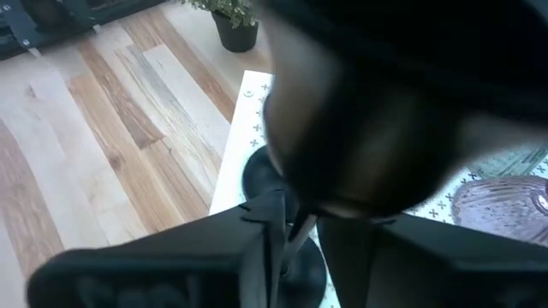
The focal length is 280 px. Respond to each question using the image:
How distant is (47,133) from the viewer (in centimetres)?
40.9

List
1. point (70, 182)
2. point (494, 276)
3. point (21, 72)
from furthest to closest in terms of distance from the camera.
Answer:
point (21, 72), point (70, 182), point (494, 276)

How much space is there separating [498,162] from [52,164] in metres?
0.517

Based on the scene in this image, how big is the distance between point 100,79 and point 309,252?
46.2 centimetres

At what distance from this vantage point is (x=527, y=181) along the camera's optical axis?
0.637ft

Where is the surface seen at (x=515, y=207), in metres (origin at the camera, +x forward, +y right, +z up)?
(0.191, 0.167, -0.036)

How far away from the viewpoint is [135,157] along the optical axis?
397mm

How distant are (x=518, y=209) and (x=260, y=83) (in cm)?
22.6

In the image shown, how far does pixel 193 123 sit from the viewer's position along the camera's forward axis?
431 mm

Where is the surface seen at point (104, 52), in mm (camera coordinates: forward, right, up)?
(492, -305, 184)

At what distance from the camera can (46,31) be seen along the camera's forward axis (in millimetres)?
475

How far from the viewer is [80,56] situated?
48.3cm

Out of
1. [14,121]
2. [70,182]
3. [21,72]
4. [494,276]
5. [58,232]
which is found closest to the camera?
[494,276]

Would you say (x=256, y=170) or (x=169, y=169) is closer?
(x=256, y=170)

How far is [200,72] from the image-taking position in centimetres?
48.2

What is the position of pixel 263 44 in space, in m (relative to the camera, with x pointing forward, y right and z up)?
(0.524, -0.022, 0.209)

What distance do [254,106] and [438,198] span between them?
0.573 ft

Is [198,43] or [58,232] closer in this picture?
[58,232]

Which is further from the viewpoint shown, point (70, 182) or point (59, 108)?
point (59, 108)

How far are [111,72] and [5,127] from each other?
0.554 ft

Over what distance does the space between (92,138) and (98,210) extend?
0.379 ft

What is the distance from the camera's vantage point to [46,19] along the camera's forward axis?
18.47 inches

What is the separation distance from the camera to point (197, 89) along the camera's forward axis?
1.521 ft
